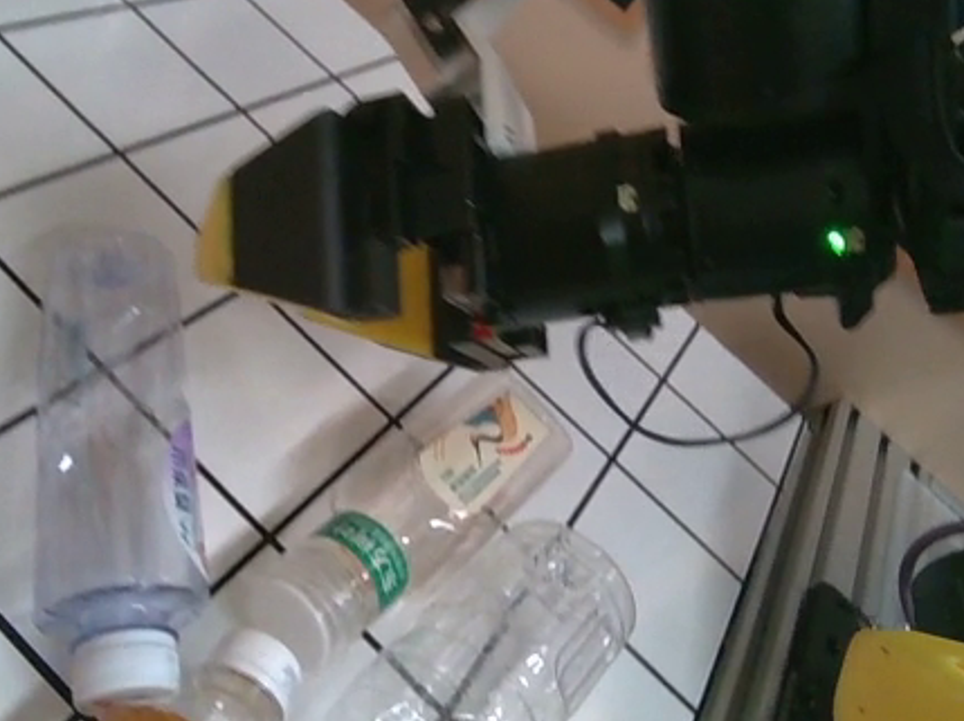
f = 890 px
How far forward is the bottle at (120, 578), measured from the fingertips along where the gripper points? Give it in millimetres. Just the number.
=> 145
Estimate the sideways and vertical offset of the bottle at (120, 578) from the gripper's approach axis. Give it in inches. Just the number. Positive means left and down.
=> [+3.4, +4.5]
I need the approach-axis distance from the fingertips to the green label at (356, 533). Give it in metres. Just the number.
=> 0.195
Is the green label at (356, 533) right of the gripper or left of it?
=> left
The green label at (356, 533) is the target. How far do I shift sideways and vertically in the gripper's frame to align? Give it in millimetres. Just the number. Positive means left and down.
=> [+15, +134]
